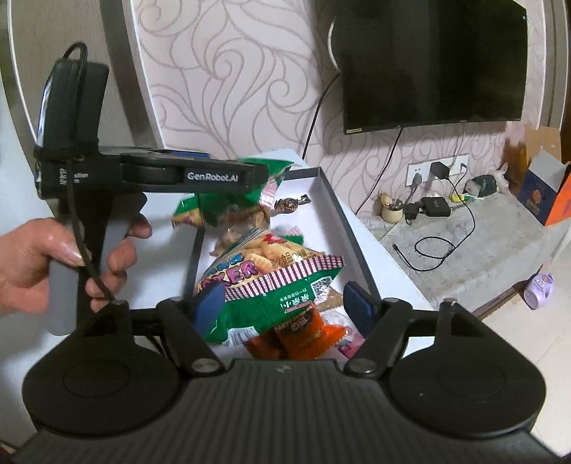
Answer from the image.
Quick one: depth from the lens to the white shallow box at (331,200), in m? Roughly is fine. 0.34
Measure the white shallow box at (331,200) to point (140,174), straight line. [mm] 254
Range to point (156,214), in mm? 417
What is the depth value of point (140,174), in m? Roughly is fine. 0.12
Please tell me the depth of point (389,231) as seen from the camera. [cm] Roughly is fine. 85
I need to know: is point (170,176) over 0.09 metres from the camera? yes
